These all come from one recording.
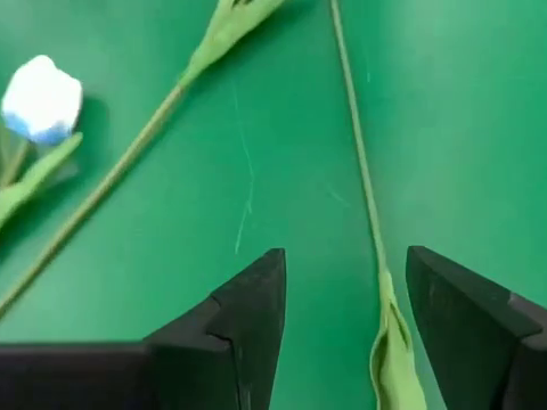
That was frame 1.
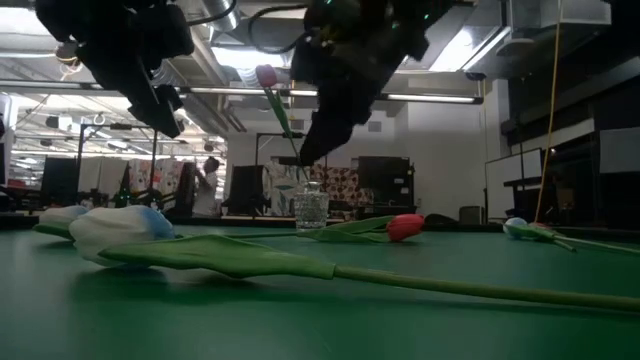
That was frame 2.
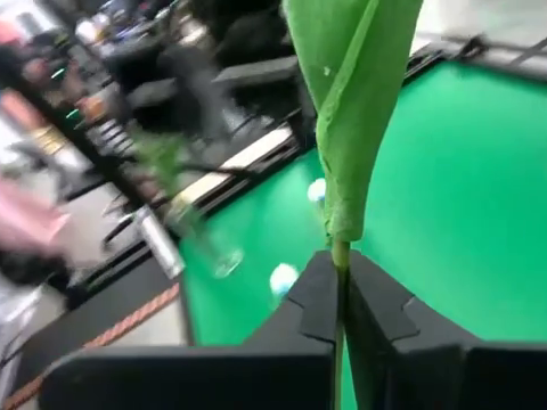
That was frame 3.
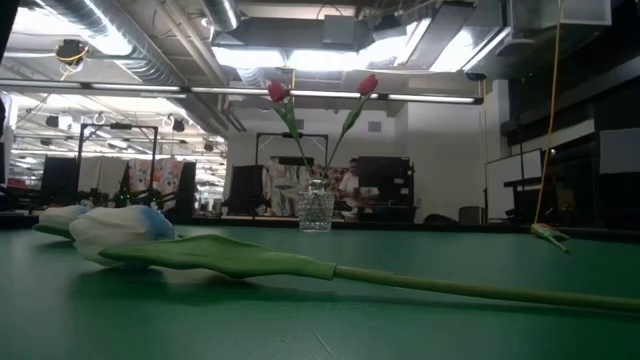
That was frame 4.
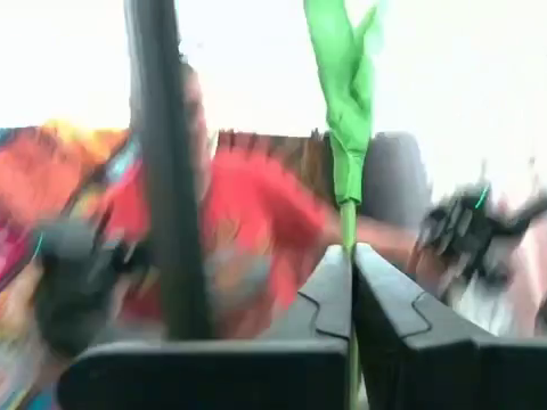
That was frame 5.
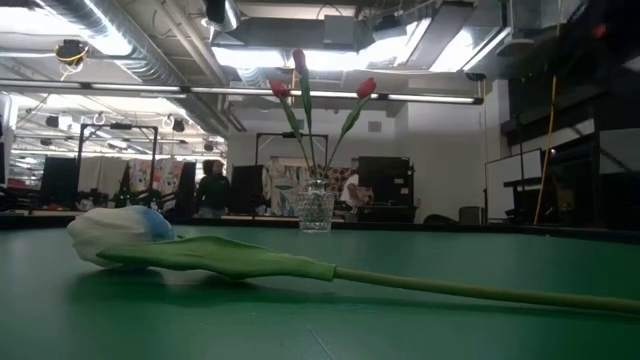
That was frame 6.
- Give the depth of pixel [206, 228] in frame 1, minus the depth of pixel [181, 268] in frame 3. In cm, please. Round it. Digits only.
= -53
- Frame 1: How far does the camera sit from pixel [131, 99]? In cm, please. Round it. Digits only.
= 26
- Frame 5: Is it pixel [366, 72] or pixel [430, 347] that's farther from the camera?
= pixel [366, 72]
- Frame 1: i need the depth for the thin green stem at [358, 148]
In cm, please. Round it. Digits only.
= 22
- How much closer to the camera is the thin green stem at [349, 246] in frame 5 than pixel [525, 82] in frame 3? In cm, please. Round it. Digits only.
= 53
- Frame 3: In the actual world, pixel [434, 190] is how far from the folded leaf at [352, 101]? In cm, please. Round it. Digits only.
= 54
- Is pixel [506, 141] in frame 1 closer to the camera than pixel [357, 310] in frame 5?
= no
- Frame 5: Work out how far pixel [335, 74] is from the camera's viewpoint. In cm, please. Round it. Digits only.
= 11
